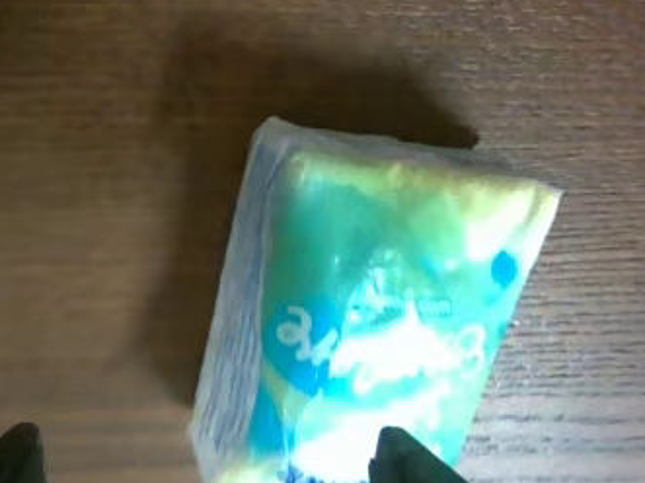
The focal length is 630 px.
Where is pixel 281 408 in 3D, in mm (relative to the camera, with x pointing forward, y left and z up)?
(112, 8, -29)

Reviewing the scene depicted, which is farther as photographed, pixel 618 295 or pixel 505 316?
pixel 618 295

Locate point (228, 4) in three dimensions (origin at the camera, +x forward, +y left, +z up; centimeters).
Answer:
(11.8, 1.8, 4.5)

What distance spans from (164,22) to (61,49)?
20 mm

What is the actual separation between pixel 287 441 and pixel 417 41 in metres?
0.082

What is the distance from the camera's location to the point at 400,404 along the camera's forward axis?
11.7cm

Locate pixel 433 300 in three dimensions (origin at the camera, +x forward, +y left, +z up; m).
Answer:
(0.113, -0.018, -0.010)

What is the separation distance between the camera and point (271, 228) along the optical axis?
0.355 feet

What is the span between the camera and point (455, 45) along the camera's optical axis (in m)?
0.134

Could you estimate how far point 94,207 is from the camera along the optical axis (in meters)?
0.125

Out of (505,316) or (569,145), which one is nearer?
(505,316)

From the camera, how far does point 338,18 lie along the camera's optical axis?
125 millimetres

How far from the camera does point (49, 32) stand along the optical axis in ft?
0.361

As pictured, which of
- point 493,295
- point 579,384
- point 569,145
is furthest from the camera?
point 579,384

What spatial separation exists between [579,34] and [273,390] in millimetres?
97

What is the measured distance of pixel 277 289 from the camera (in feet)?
0.355

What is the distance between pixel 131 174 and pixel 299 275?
0.142 ft

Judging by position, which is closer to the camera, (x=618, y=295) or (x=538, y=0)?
(x=538, y=0)

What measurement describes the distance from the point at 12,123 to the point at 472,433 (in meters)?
0.135

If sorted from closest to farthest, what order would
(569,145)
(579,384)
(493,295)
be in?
(493,295) < (569,145) < (579,384)

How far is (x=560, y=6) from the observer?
5.42 inches

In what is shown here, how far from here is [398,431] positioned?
0.306 feet

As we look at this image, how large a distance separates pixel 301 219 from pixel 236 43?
1.60 inches
